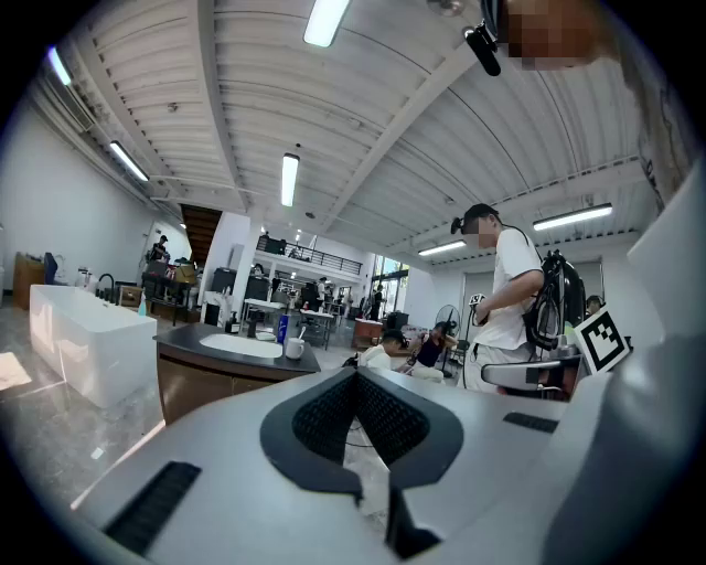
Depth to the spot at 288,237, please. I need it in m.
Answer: Approx. 5.903 m
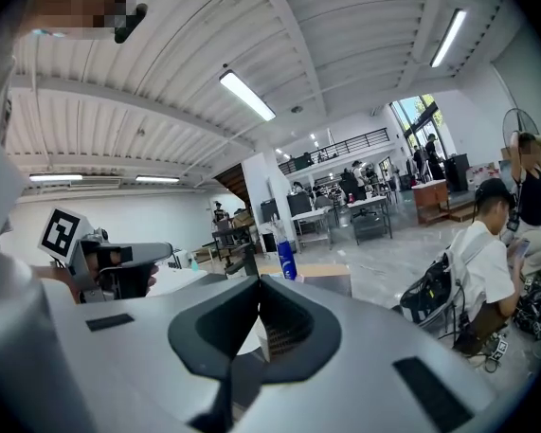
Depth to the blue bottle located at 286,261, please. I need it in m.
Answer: Approx. 0.500 m
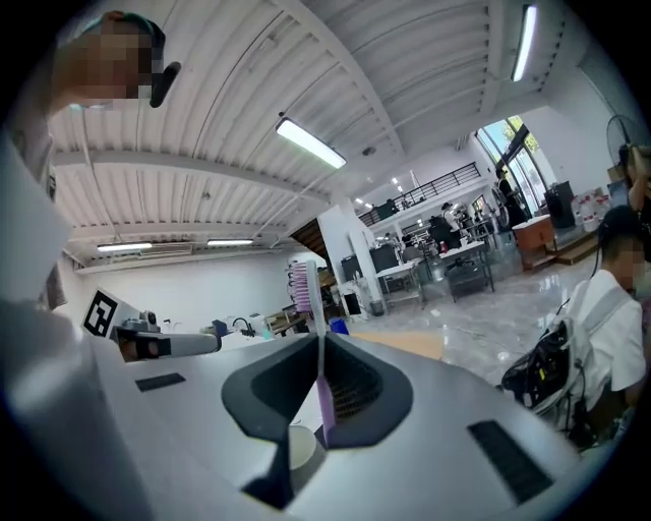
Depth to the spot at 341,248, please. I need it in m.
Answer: Approx. 4.225 m
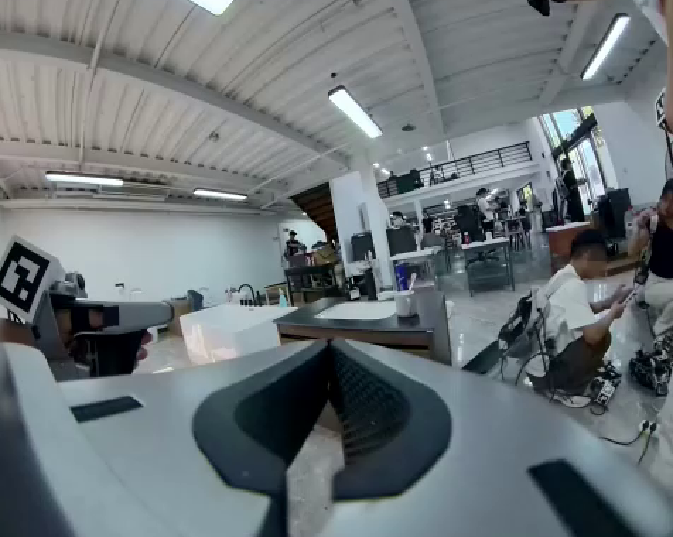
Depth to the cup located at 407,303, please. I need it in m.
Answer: Approx. 0.802 m
